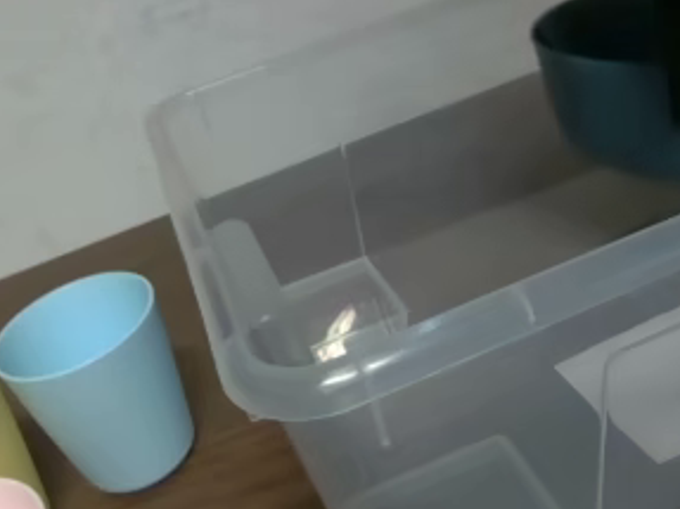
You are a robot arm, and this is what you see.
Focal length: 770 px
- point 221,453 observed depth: 37 cm
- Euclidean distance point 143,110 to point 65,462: 29 cm
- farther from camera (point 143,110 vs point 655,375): point 143,110
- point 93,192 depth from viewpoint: 59 cm
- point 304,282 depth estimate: 47 cm
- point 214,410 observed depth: 39 cm
